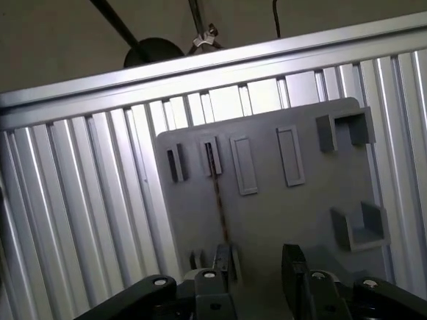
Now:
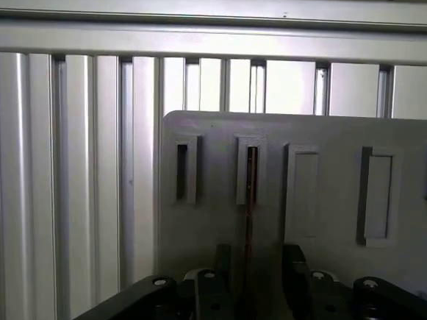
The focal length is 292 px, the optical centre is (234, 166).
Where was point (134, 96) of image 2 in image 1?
[136, 128]
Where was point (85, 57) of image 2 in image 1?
[103, 113]
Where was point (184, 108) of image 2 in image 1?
[167, 129]
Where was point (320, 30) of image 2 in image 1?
[236, 65]
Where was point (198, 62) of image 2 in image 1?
[169, 101]
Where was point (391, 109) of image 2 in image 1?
[289, 102]
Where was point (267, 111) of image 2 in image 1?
[215, 120]
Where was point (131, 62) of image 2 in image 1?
[130, 109]
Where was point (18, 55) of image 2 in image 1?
[65, 121]
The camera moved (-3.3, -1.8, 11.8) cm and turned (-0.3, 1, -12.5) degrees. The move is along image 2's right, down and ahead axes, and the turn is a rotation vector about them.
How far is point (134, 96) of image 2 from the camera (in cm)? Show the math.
Same point in image 1: (136, 128)
Lens distortion: small
Corrected for the turn = (136, 128) rotated by (0.3, -1, 12.5) degrees = (141, 105)
Disparity in y = 105 - 96 = 9 px, too small to triangulate
Depth by eye ~ 17.5 cm
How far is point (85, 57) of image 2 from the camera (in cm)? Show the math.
Same point in image 1: (103, 113)
Lens distortion: small
Corrected for the turn = (103, 113) rotated by (0.3, -1, 12.5) degrees = (112, 83)
Disparity in x = 112 - 85 = 27 px
Pixels from centre = 112 - 234 = -122 px
Depth = (focal length * move right - pixels from centre * move ahead) / disparity = (292 * (-3.3) - (-122) * 11.8) / 27 = (-963.6 - (-1439.6)) / 27 = 476 / 27 = 17.6 cm
